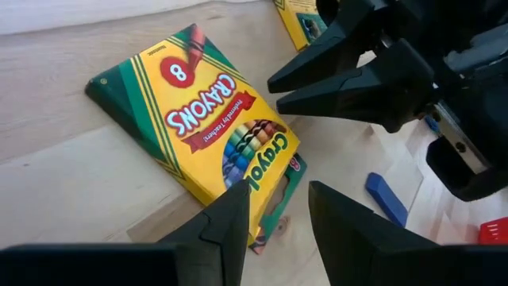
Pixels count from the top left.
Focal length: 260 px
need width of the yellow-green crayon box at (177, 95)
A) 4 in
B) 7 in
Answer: A) 4 in
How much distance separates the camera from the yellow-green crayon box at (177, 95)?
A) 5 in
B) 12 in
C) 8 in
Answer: A) 5 in
